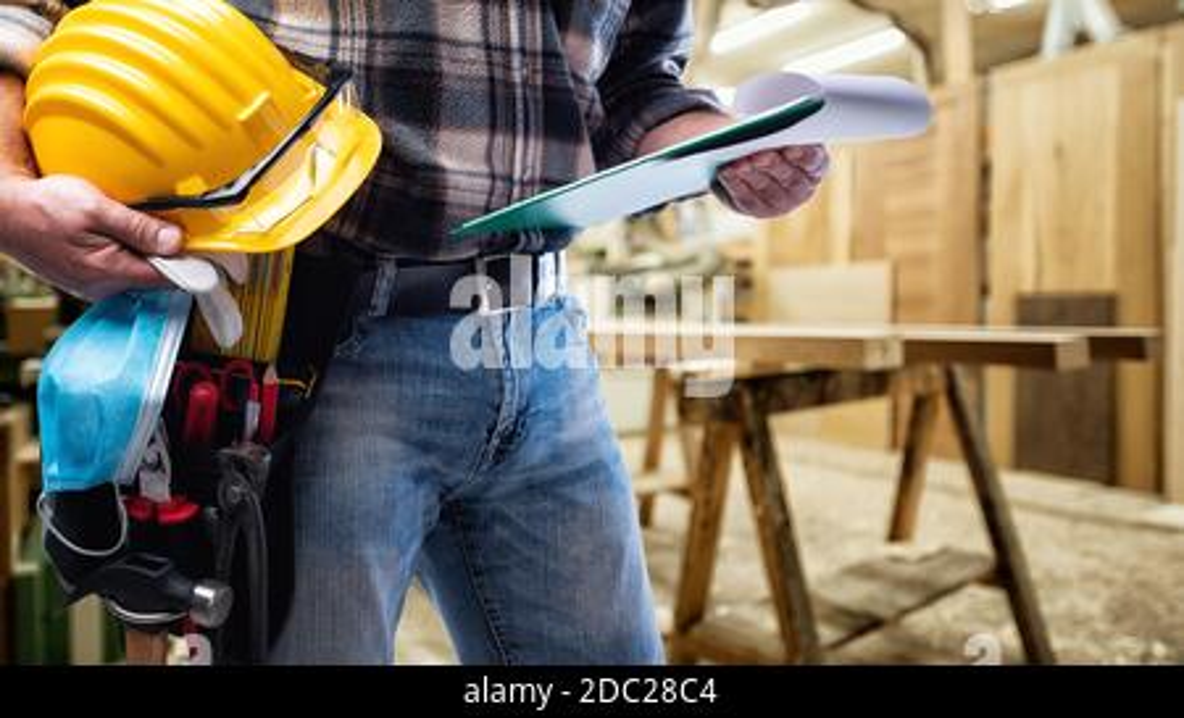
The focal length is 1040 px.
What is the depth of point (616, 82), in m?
1.097
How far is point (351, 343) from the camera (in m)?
0.905
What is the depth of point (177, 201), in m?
0.758
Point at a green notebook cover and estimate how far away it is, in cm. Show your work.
Pixel: (643, 177)
Edge pixels: (453, 238), (824, 103)
Size in the image = sqrt((824 - 453)^2 + (238 - 103)^2) = 395 px
True size ≈ 32.2 cm
Depth = focal length * true size / size in the image = 1040 * 32.2 / 395 = 84.8 cm
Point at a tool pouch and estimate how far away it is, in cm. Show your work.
Pixel: (217, 485)
Edge pixels: (148, 627), (338, 253)
Size in the image = sqrt((338 - 148)^2 + (627 - 253)^2) = 419 px
True size ≈ 34.5 cm
Depth = focal length * true size / size in the image = 1040 * 34.5 / 419 = 85.6 cm
